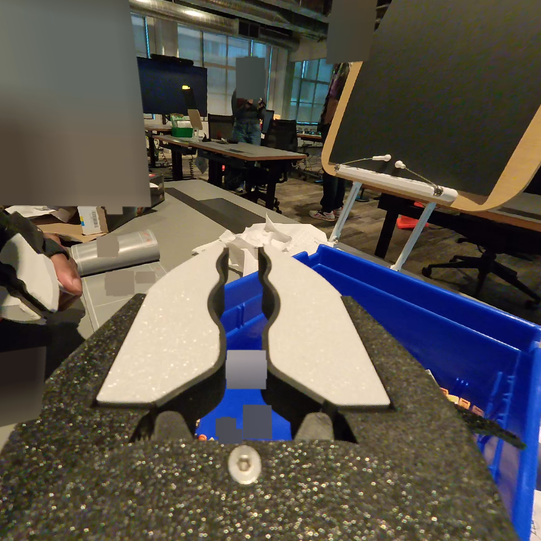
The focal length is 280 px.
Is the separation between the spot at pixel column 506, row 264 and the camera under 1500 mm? Nope
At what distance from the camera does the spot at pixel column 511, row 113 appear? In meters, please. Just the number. 0.370
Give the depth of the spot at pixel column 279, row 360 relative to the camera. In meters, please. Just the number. 0.074
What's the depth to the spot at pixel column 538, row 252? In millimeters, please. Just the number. 1337
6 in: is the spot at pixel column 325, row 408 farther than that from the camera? Nope
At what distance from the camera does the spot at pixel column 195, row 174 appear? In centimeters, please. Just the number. 482.9
